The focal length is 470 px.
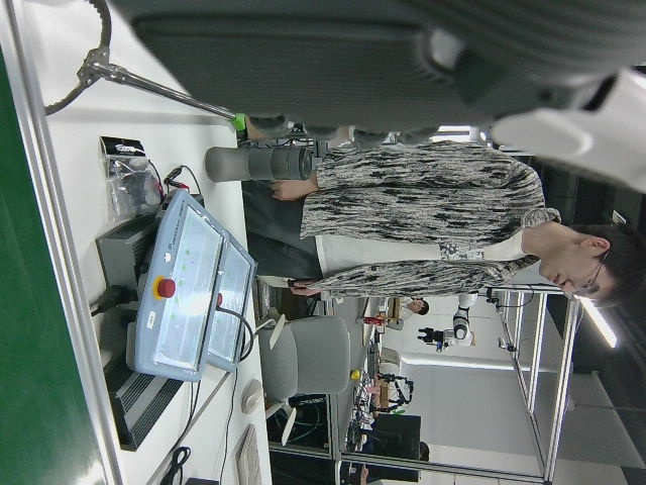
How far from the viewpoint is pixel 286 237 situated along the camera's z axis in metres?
1.379

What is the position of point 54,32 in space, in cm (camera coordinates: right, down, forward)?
(-34.7, -26.6, 59.6)

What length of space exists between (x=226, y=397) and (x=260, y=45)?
1.156 metres

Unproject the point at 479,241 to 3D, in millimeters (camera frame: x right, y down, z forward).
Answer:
(413, 4, 1241)

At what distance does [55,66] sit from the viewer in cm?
59.5

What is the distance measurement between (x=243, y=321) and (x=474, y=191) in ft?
2.194

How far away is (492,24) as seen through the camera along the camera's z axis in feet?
0.215

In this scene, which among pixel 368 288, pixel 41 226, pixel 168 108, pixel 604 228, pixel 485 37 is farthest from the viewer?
pixel 368 288

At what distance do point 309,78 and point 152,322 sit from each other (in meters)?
0.672

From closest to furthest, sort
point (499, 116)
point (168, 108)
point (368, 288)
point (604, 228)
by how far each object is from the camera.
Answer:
point (499, 116), point (168, 108), point (604, 228), point (368, 288)

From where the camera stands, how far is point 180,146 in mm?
923

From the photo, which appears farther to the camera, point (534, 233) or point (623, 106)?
point (534, 233)

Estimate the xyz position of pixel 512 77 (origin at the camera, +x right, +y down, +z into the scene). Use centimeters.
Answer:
(3.0, -2.6, 7.5)

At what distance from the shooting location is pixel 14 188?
0.271 meters

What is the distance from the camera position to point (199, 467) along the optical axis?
3.321 feet

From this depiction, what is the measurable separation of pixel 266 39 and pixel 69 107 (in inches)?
26.66

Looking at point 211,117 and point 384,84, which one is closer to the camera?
point 384,84

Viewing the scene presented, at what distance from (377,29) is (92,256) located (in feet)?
2.314

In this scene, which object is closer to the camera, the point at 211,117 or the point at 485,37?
the point at 485,37

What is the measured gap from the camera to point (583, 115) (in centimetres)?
8.8

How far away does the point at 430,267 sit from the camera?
1343mm

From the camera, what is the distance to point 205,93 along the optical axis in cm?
9.7

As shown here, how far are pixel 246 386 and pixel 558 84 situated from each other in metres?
1.289
